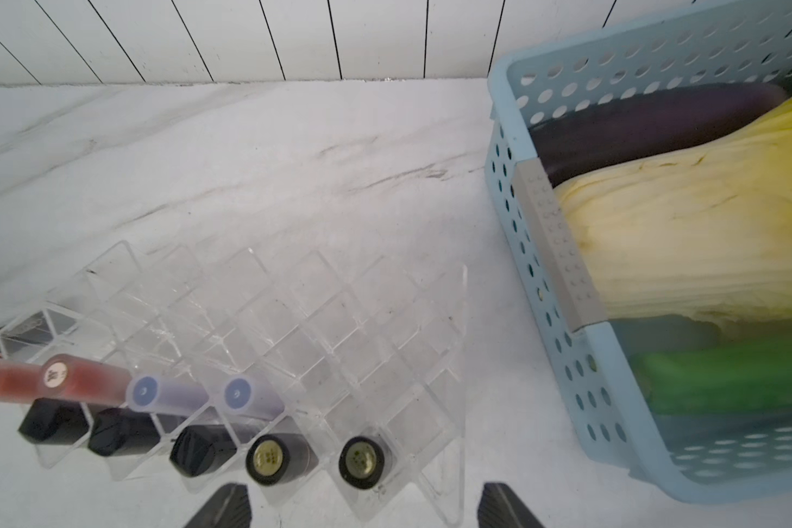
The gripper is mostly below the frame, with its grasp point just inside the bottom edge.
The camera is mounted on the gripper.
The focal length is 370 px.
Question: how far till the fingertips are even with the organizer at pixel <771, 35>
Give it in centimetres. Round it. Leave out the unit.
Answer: 19

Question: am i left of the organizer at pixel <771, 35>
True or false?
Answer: True

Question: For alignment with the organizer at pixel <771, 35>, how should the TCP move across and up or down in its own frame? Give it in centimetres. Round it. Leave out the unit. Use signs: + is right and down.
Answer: (24, -12)

